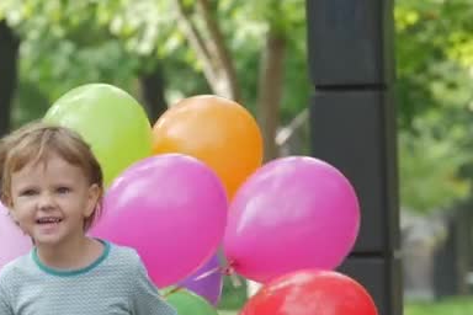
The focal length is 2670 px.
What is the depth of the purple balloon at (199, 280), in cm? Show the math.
Edge pixels: (178, 285), (220, 250)
Physical span ~ 18.5 cm
Span in pixels = sqrt((220 - 178)**2 + (285 - 250)**2) = 55 px
Depth = focal length * physical span / span in pixels = 2670 * 18.5 / 55 = 898.1 cm
